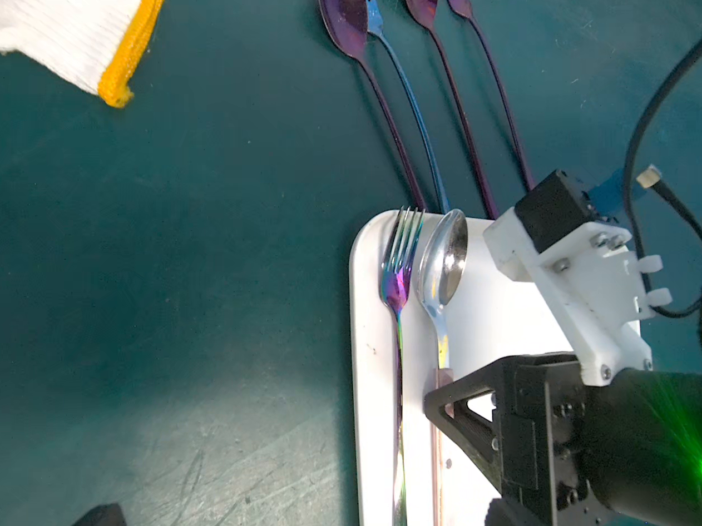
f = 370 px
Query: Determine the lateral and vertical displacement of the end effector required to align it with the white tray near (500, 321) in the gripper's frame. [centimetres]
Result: 14.5 centimetres right, then 6.5 centimetres down
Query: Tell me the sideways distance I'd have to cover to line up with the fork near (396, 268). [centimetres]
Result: 5.6 centimetres right
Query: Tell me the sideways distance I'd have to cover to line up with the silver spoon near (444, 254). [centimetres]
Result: 8.6 centimetres right
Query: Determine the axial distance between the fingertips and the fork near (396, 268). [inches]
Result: 6.0 inches
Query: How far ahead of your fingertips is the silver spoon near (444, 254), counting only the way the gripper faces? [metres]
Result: 0.156 metres
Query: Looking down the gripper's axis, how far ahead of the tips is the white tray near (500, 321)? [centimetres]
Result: 17.7 centimetres
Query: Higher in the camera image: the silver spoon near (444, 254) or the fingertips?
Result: the silver spoon near (444, 254)
